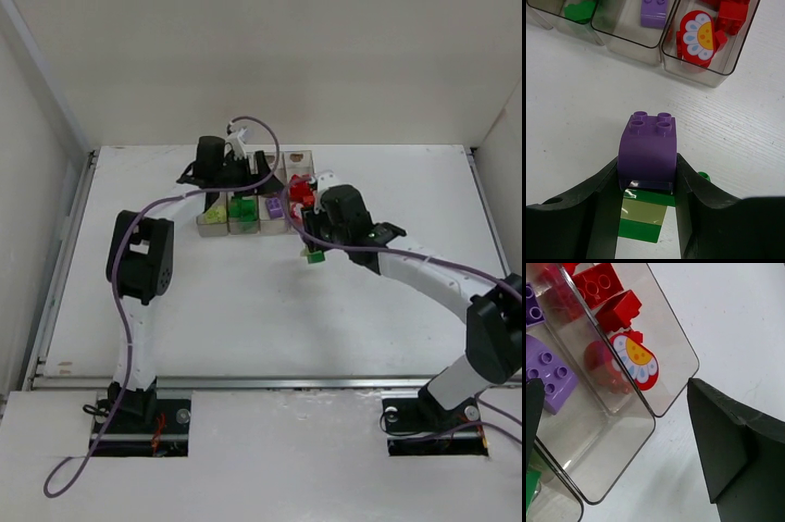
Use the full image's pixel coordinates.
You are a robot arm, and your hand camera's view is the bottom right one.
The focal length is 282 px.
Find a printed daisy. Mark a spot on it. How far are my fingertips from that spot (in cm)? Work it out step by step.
Where the fingertips would meet: pixel (613, 384), depth ≈ 14.9 cm
Printed daisy: pixel (636, 360), depth ≈ 25.1 cm
Ahead = object depth - fingertip depth = 25.1 - 14.9 = 10.2 cm
Right of the fingertips ≈ 1.7 cm
Down from the fingertips ≈ -1.0 cm
Straight-line distance = √(ahead² + right² + down²) = √(10.2² + 1.7² + (-1.0)²) = 10.4 cm
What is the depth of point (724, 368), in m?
0.400
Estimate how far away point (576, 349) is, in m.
0.240
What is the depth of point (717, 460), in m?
0.101
